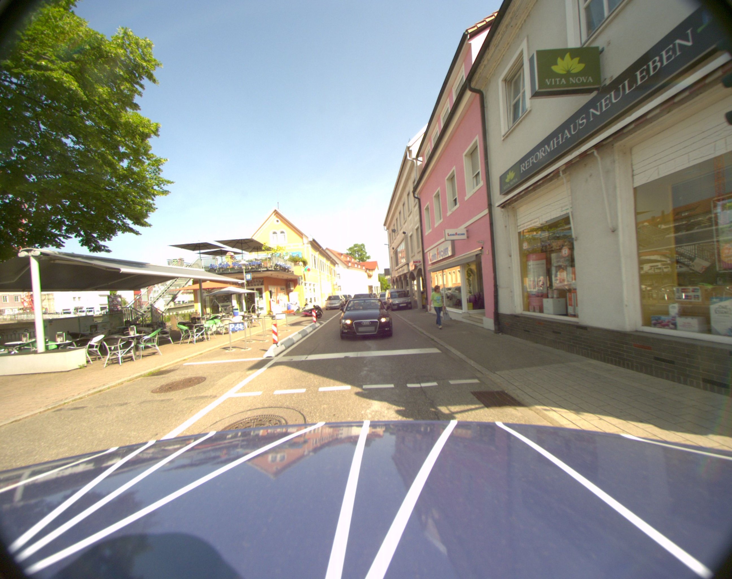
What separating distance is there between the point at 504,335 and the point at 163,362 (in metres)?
9.95

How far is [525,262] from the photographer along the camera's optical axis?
22.3 feet

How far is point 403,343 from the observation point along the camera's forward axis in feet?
26.9

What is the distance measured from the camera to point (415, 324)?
497 inches

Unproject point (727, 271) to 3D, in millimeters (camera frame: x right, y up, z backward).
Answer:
(4466, 262, -3185)

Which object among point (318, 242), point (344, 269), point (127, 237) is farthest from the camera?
point (344, 269)

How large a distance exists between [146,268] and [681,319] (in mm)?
15087

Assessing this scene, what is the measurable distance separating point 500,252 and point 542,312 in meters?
2.03

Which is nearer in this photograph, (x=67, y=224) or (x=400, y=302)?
(x=67, y=224)

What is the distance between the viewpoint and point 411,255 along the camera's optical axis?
20705 millimetres

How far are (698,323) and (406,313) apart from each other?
51.1ft

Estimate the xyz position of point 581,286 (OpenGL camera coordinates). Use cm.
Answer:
(391, 10, -470)

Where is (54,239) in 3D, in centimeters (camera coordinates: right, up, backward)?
(-1140, 192, -937)

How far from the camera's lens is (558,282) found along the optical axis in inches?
234

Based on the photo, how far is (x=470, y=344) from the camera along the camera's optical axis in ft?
24.1

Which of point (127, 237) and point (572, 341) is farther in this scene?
point (127, 237)

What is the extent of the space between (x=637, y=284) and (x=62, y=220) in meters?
13.5

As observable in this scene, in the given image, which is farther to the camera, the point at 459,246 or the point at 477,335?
the point at 459,246

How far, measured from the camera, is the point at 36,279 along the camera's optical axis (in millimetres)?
8321

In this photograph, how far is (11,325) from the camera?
41915mm

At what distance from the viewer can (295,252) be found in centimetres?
2688

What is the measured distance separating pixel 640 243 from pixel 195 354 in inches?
438

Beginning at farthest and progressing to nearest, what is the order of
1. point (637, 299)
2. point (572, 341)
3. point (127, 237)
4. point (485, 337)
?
point (127, 237) > point (485, 337) > point (572, 341) > point (637, 299)
